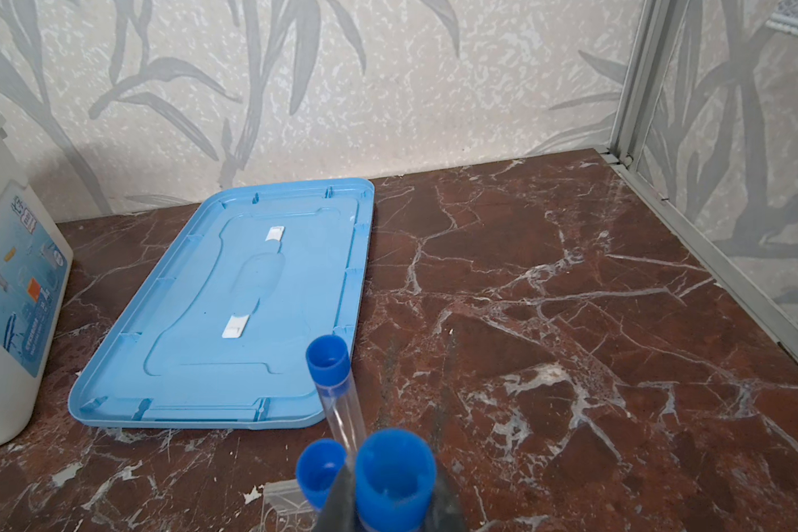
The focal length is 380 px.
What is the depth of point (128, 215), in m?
0.577
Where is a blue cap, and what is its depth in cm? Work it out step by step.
Location: (397, 468)
Edges: (355, 483), (433, 483)
Size in pixels = 433 − 355 = 78 px
Real size ≈ 1.5 cm
Depth = focal length × real size / size in pixels = 380 × 1.5 / 78 = 7.3 cm
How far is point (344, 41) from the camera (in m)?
0.495
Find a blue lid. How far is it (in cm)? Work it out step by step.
Location: (328, 354)
Edges: (307, 365), (348, 356)
Size in pixels = √((348 − 307)² + (365 − 356)²) = 42 px
Real size ≈ 1.6 cm
Depth = focal length × real size / size in pixels = 380 × 1.6 / 42 = 14.5 cm
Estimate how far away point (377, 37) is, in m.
0.493
